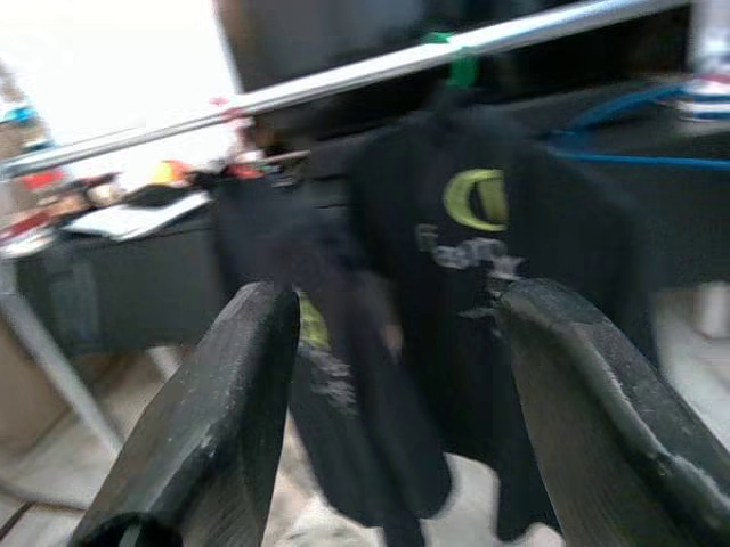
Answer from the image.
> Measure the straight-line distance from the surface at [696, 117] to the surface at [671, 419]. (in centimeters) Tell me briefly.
Measured in 3D, the distance from the surface at [696, 117] to the surface at [671, 419] is 105.9 cm.
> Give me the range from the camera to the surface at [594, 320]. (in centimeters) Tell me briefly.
Measured from the camera, the surface at [594, 320] is 7.5 cm away.
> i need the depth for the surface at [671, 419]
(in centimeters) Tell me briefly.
From where the picture was taken, the surface at [671, 419] is about 5.8 cm away.
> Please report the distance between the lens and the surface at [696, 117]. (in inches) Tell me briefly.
In camera coordinates, the surface at [696, 117] has a depth of 34.5 in.
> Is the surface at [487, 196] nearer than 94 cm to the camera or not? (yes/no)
yes
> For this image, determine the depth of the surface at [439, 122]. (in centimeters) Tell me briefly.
The depth of the surface at [439, 122] is 43.4 cm.
